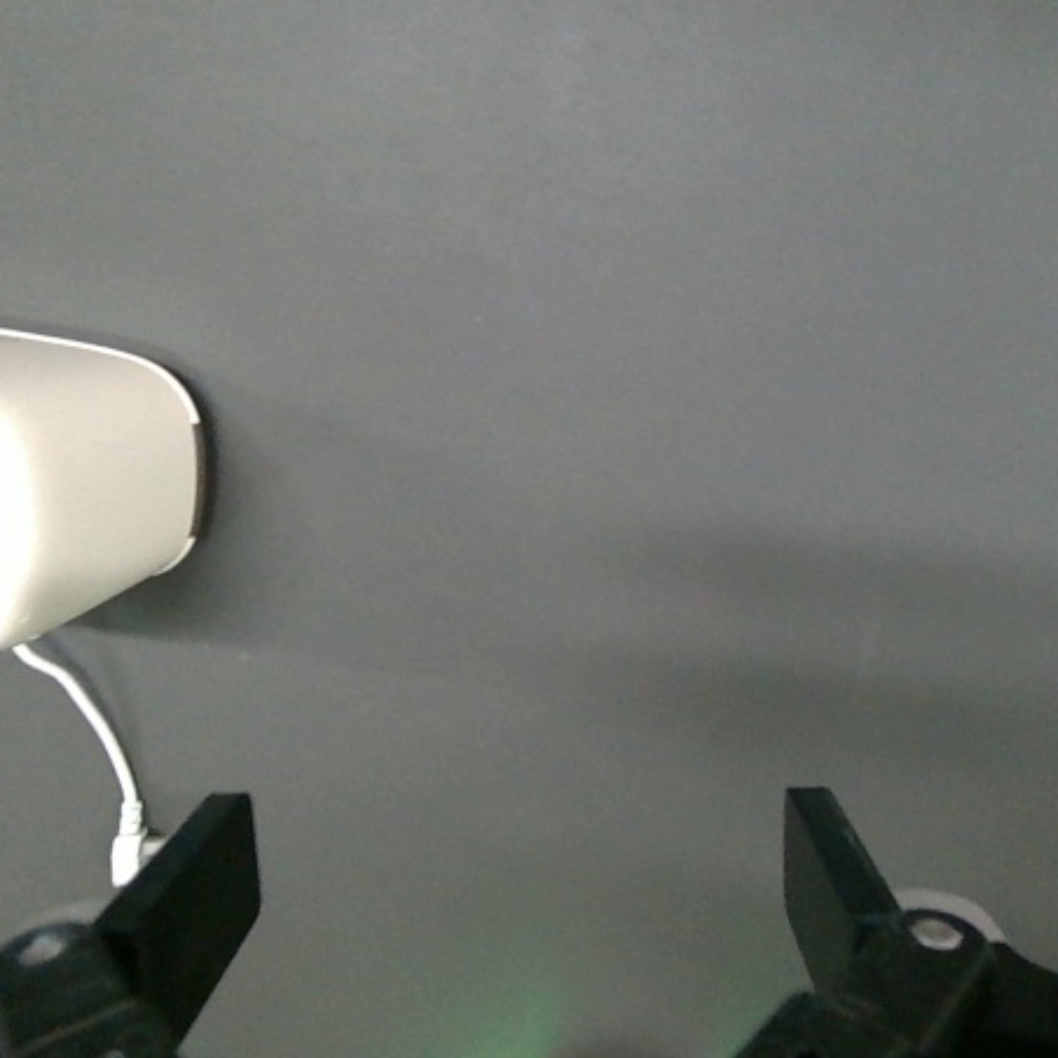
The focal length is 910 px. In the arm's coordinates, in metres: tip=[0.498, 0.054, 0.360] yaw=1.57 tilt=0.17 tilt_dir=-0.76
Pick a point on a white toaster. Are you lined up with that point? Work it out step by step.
White toaster: pixel (3, 488)
Where the gripper would land: (638, 479)
Gap right in the image ≈ -0.263 m
Gap up in the image ≈ 0.027 m
Image right, in the arm's axes = (cos(yaw), sin(yaw)) = (cos(1.57), sin(1.57)) = (0.001, 1.000)
Image up, in the arm's axes = (-sin(yaw), cos(yaw)) = (-1.000, 0.001)
Move = gap right × image right + gap up × image up = -0.263 × (0.001, 1.000) + 0.027 × (-1.000, 0.001) = (-0.027, -0.263) m
New position = tip + move = (0.498, 0.054) + (-0.027, -0.263) = (0.471, -0.209) m
Length of the move = √((-0.027)² + (-0.263)²) = 0.264 m
Lined up (within 0.02 m)? 0.264 ≥ 0.02, so no
